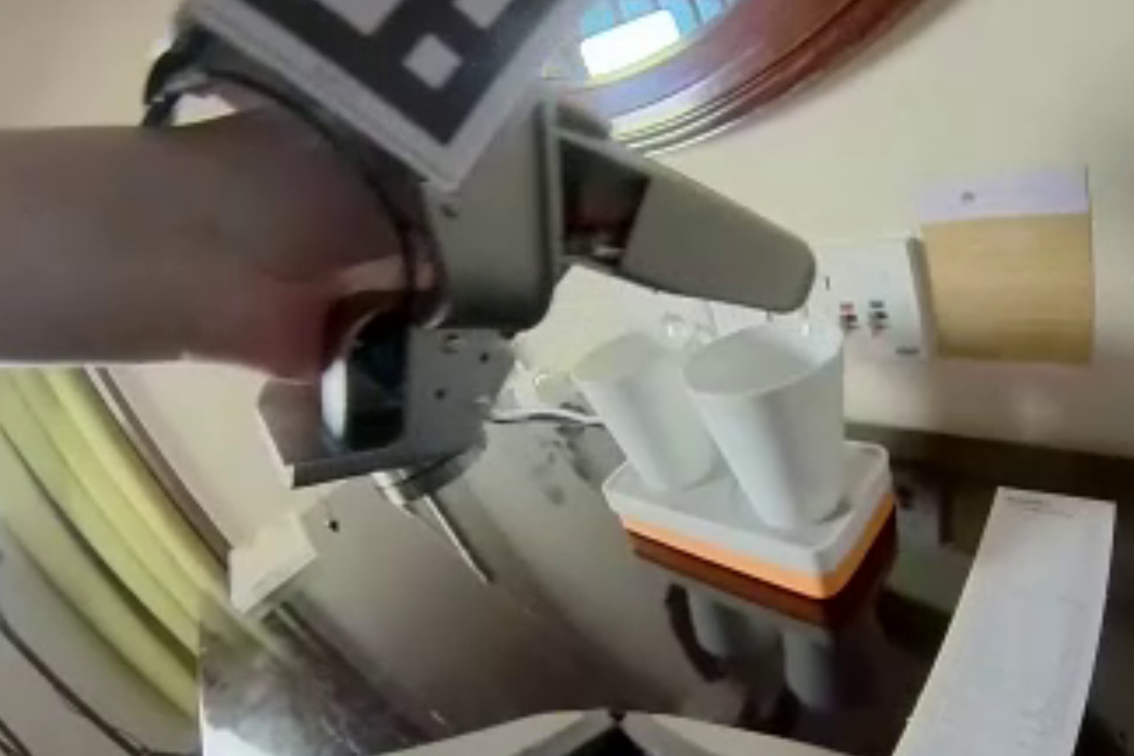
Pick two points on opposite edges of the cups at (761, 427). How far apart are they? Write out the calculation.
Real size ≈ 6.5 cm
Edge pixels: (707, 430), (840, 424)
Apparent size = √((840 - 707)² + (430 - 424)²) = 133 px
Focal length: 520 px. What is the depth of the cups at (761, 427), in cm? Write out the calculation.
Depth = focal length × real size / apparent size = 520 × 6.5 / 133 = 25.4 cm
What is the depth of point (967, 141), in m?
0.246
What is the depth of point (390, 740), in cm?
30.2
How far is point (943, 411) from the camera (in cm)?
35.3
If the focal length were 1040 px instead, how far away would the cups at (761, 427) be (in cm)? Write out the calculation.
Depth = focal length × real size / apparent size = 1040 × 6.5 / 133 = 50.8 cm
